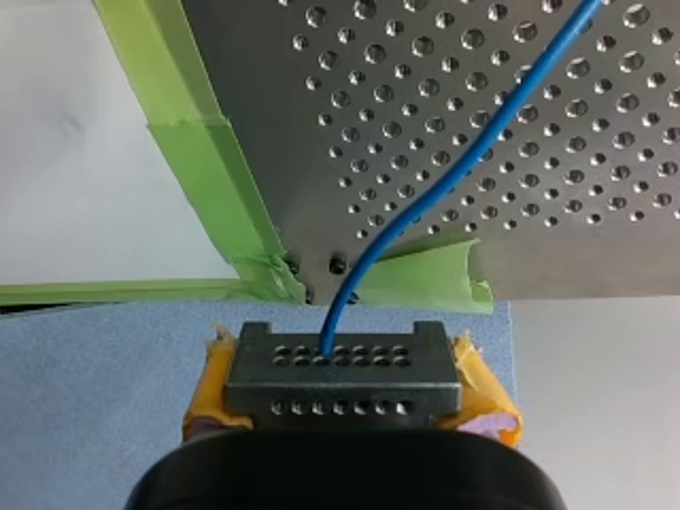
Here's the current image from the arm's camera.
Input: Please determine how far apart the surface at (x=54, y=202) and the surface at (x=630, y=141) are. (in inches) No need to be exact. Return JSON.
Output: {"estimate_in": 13}
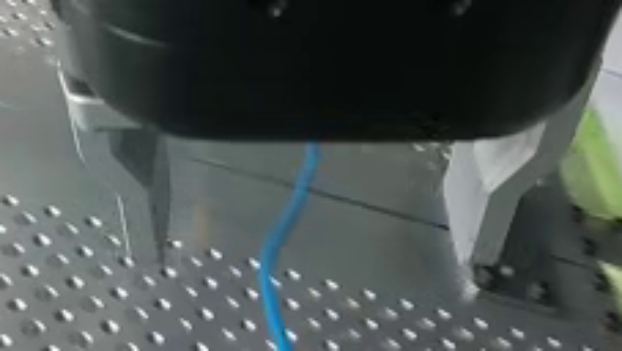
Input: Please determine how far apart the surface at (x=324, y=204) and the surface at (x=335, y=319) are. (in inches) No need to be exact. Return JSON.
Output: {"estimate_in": 3}
